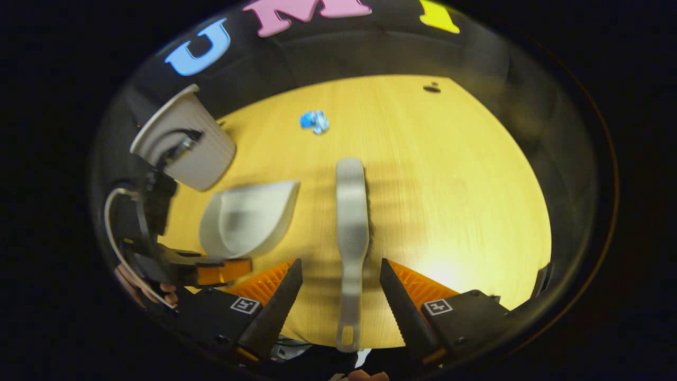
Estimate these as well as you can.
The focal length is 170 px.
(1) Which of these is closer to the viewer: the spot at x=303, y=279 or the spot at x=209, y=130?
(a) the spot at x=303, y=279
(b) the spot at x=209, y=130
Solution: (a) the spot at x=303, y=279
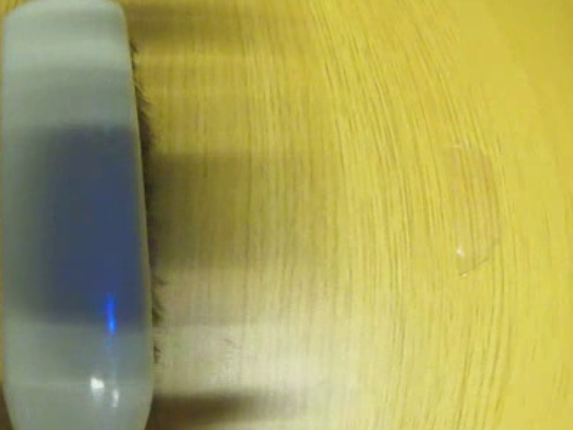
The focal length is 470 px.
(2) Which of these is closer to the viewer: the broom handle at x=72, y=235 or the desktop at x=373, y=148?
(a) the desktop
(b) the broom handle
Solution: (b) the broom handle
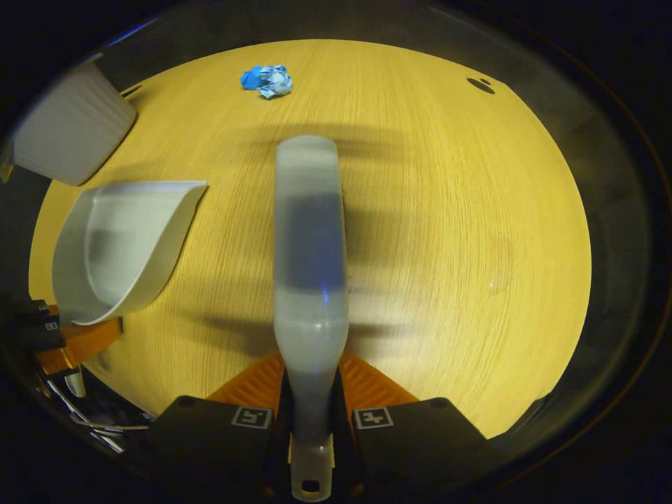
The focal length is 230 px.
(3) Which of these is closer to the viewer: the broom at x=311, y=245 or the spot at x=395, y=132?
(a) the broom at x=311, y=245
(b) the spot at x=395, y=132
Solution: (a) the broom at x=311, y=245
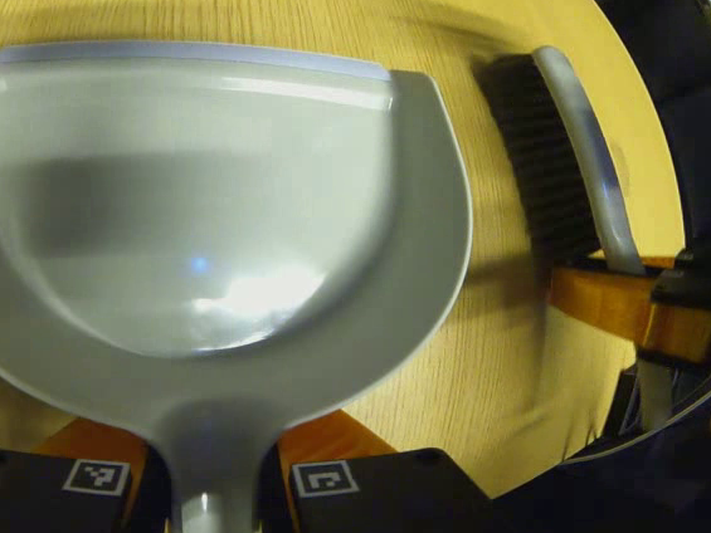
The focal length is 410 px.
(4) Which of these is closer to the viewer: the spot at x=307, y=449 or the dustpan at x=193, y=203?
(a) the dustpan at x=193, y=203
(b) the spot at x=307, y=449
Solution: (b) the spot at x=307, y=449
